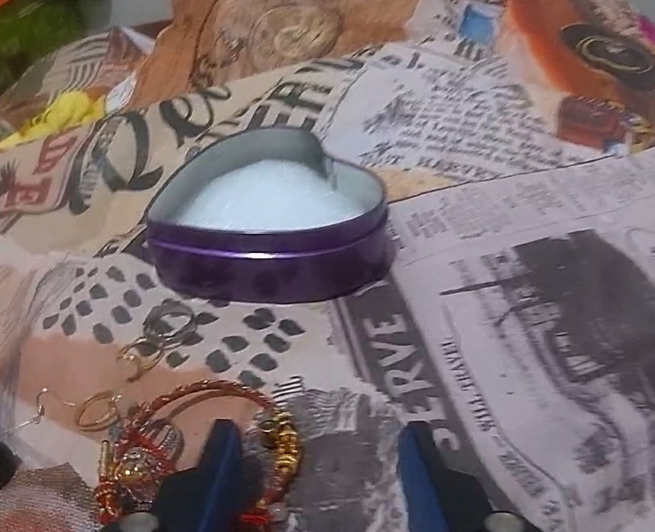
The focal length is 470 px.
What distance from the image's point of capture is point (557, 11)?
0.566 metres

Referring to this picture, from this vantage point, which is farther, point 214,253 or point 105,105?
point 105,105

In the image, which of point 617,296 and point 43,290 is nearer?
point 617,296

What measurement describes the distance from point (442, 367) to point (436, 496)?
8.0 cm

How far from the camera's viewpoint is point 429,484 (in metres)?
0.088

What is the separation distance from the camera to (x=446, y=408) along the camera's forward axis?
145 millimetres

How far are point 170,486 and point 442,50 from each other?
43.5 centimetres

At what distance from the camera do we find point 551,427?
13.0 centimetres

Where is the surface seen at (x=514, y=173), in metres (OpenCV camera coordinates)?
(0.105, -0.054, 0.249)

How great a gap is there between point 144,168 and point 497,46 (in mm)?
433

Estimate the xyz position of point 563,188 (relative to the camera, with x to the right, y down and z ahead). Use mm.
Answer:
(130, -46, 237)

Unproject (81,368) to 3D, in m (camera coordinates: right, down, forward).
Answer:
(-0.097, 0.038, 0.165)

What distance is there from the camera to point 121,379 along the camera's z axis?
0.161m

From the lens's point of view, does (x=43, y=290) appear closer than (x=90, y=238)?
Yes

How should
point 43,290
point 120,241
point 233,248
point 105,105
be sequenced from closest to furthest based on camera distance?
point 233,248, point 43,290, point 120,241, point 105,105

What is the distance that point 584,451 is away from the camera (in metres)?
0.116

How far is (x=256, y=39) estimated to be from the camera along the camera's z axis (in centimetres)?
56.5

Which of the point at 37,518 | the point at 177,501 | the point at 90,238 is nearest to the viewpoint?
the point at 177,501

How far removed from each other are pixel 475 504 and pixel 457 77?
1.041 ft

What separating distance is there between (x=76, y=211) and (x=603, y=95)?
561mm

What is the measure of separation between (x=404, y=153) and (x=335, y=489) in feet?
0.661

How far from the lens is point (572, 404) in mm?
137

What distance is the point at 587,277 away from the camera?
18.7cm
